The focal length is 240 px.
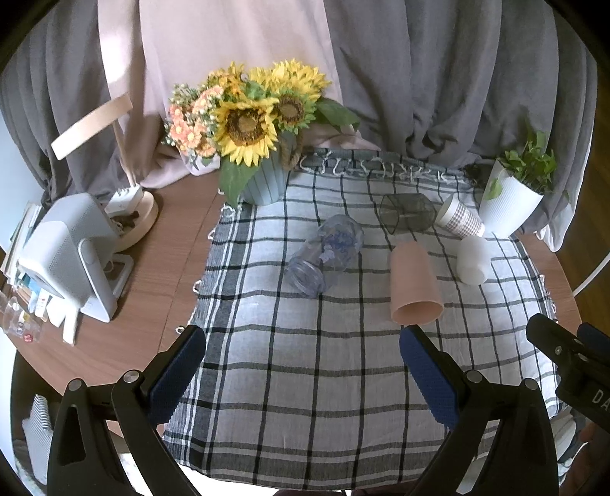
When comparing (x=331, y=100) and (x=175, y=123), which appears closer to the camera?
(x=175, y=123)

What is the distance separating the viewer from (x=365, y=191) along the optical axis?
49.9cm

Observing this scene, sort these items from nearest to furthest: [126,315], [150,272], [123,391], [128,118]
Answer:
[123,391] < [126,315] < [150,272] < [128,118]

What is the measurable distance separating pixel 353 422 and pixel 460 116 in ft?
1.888

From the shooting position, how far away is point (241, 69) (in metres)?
0.293

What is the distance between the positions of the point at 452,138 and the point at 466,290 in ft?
1.096

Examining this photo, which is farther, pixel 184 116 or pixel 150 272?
pixel 150 272

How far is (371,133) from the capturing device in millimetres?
549

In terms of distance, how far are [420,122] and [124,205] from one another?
69.2cm

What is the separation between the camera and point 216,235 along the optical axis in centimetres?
41.7

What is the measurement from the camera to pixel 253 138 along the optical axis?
0.284 metres

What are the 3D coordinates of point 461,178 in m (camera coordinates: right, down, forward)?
(0.421, -0.191, 0.519)

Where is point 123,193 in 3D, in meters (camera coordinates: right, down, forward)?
(-0.427, -0.135, 0.427)

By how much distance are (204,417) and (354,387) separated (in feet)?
0.642

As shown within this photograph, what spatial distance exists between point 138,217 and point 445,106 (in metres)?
0.724

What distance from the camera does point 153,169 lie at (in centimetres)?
54.1

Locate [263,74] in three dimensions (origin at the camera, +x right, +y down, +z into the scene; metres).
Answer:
(-0.060, -0.257, 0.277)

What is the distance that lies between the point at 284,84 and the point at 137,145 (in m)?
0.451

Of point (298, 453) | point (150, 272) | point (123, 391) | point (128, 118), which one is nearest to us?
point (123, 391)

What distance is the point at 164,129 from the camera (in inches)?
20.41

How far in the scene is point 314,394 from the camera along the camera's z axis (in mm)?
249

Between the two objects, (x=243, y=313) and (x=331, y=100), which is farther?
(x=331, y=100)

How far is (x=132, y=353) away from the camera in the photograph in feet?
0.880
